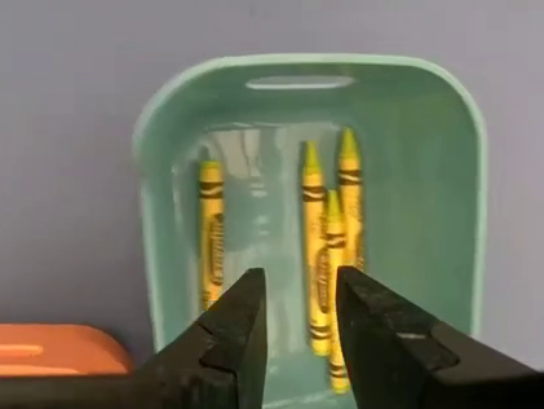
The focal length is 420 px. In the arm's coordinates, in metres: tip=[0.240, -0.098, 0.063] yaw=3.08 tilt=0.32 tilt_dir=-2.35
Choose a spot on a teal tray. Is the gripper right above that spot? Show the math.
Teal tray: pixel (247, 105)
Spot straight below the gripper: (250, 251)
Offset right in the picture ≈ -0.003 m
Offset up in the picture ≈ 0.056 m
Picture right, in the arm's axes = (cos(yaw), sin(yaw)) = (cos(3.08), sin(3.08)) = (-0.998, 0.062)
Picture up, in the arm's axes = (-sin(yaw), cos(yaw)) = (-0.062, -0.998)
Move = offset right × picture right + offset up × picture up = -0.003 × (-0.998, 0.062) + 0.056 × (-0.062, -0.998) = (0.000, -0.056) m
New position = tip + move = (0.240, -0.098) + (0.000, -0.056) = (0.240, -0.154) m
Distance to move = √(0.000² + (-0.056)²) = 0.056 m
Lined up (within 0.02 m)? 0.056 ≥ 0.02, so no
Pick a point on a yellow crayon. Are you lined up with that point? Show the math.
Yellow crayon: pixel (315, 255)
Spot straight below the gripper: (250, 251)
Offset right in the picture ≈ 0.026 m
Offset up in the picture ≈ -0.002 m
Picture right, in the arm's axes = (cos(yaw), sin(yaw)) = (cos(3.08), sin(3.08)) = (-0.998, 0.062)
Picture up, in the arm's axes = (-sin(yaw), cos(yaw)) = (-0.062, -0.998)
Move = offset right × picture right + offset up × picture up = 0.026 × (-0.998, 0.062) + (-0.002) × (-0.062, -0.998) = (-0.026, 0.004) m
New position = tip + move = (0.240, -0.098) + (-0.026, 0.004) = (0.214, -0.094) m
Distance to move = √((-0.026)² + 0.004²) = 0.026 m
Lined up (within 0.02 m)? 0.026 ≥ 0.02, so no
